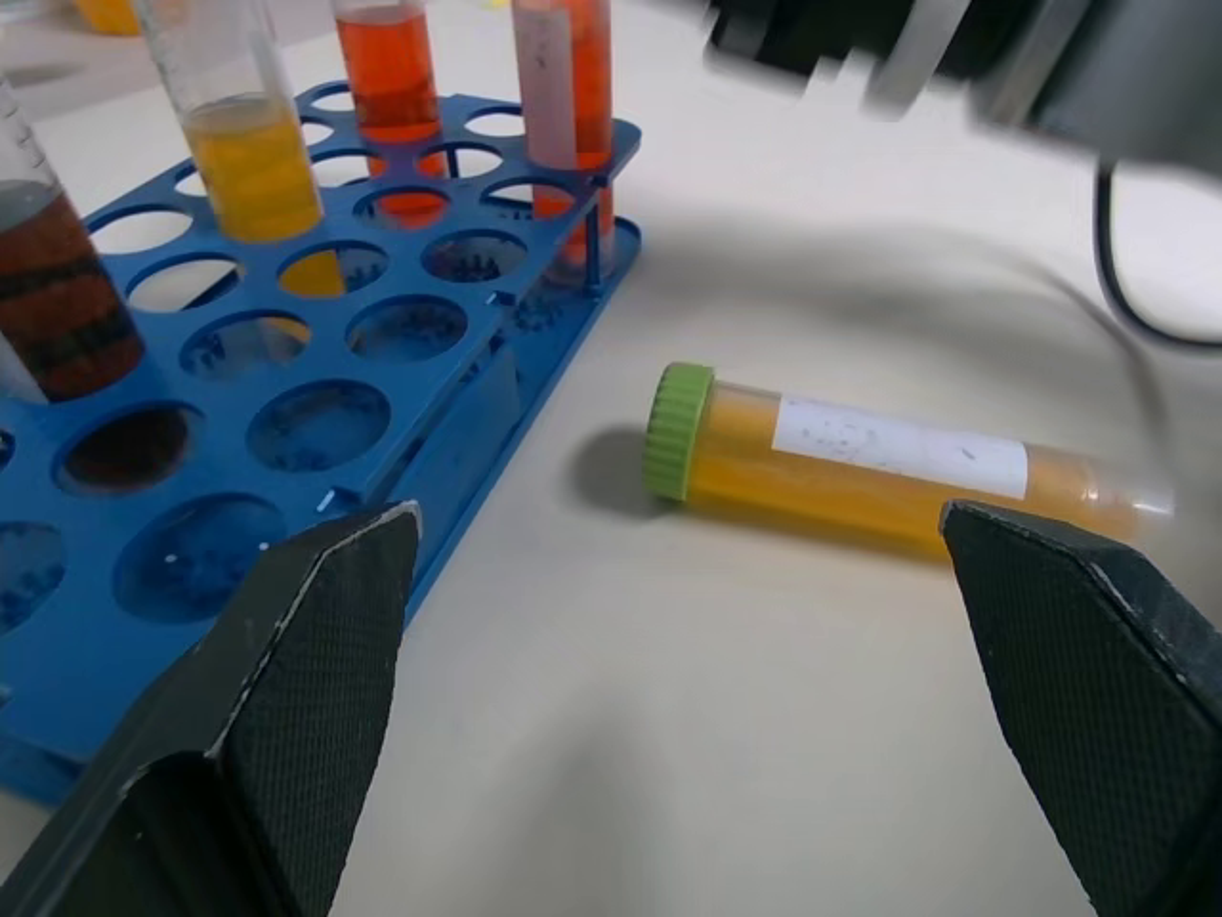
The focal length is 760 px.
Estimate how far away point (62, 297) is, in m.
0.150
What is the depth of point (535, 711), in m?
0.153
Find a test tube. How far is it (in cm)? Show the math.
Pixel: (732, 449)
Edges: (892, 546), (920, 425)
Apparent span = √((920 - 892)² + (546 - 425)²) = 124 px
Real span ≈ 3.0 cm
Distance = focal length · real span / apparent span = 760 · 3.0 / 124 = 18.4 cm
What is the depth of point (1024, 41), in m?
0.168
